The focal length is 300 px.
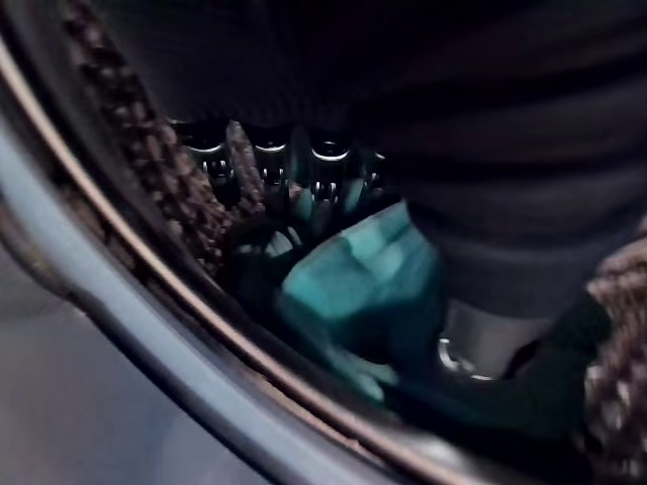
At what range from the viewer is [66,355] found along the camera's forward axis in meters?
0.063

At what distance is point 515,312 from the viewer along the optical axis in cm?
7.5

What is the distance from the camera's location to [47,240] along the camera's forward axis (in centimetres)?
7.2

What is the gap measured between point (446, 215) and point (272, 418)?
66mm

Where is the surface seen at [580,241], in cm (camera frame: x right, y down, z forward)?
(3.1, -0.1, 3.8)

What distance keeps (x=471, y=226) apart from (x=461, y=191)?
1.1 cm

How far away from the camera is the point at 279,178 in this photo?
0.204 feet

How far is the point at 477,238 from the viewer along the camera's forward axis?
0.079m

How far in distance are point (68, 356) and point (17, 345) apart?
0.015m

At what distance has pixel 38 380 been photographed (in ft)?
0.209

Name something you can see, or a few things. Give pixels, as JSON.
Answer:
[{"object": "teal cloth", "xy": [364, 292]}]

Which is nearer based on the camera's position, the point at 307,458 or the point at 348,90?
the point at 348,90

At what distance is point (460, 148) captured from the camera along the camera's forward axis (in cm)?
6.5

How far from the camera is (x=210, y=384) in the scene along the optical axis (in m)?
0.072

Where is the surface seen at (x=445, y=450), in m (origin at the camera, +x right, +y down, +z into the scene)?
(0.024, 0.042, 0.065)

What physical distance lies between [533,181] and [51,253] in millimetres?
108

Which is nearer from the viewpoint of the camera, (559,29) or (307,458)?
(559,29)

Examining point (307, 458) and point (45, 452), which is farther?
point (307, 458)
